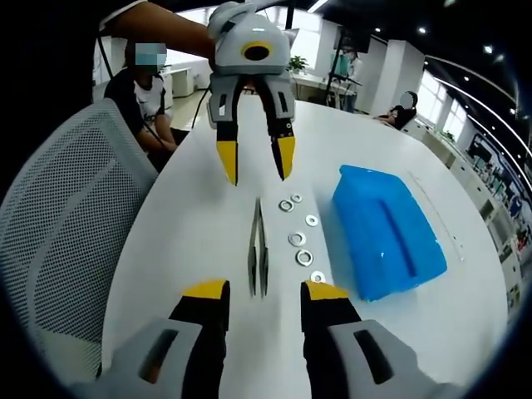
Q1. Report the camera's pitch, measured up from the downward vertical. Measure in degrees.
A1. 45 degrees

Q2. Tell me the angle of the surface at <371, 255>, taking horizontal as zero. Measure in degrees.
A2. 86 degrees

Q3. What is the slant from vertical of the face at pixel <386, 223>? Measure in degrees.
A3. 87 degrees

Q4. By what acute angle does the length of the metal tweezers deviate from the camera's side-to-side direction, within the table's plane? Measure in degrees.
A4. 90 degrees

